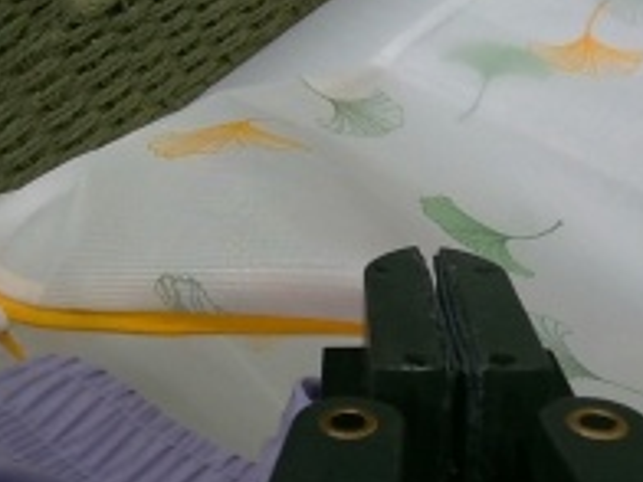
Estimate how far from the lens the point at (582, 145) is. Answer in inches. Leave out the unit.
11.9

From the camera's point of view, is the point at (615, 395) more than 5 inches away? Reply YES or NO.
YES

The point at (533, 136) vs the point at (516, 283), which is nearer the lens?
point at (516, 283)

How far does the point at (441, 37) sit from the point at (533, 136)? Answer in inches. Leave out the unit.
3.6

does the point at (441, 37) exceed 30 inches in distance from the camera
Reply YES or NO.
NO

